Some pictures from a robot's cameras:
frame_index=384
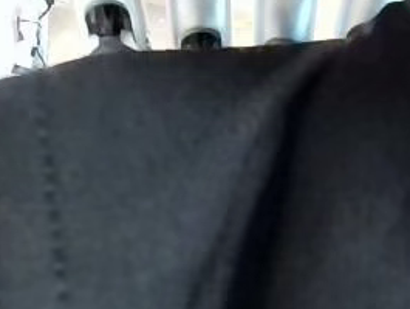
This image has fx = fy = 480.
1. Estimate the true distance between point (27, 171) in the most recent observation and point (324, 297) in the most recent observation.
42 mm
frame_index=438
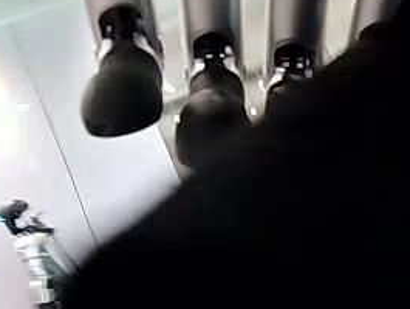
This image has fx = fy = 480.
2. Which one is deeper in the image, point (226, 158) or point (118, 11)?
point (118, 11)
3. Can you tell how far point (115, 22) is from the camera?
137 mm
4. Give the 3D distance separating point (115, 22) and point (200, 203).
83 mm
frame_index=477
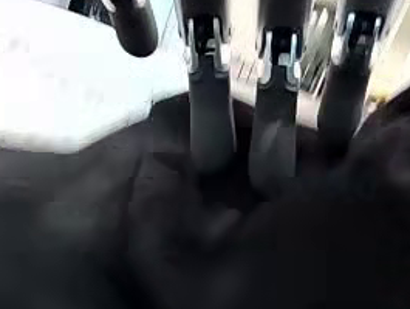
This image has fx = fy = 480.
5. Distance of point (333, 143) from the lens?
137 mm
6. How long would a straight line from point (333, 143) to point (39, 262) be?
82 mm
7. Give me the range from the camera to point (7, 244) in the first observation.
66 mm
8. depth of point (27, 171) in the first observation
69 mm
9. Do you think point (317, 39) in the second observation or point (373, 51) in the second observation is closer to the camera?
point (373, 51) in the second observation
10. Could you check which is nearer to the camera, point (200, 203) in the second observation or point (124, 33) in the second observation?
point (200, 203) in the second observation
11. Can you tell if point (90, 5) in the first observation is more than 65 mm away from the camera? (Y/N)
Y
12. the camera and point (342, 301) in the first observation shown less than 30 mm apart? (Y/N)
N
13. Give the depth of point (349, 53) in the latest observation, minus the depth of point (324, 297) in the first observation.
61 mm
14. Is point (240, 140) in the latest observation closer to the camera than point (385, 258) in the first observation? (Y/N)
N
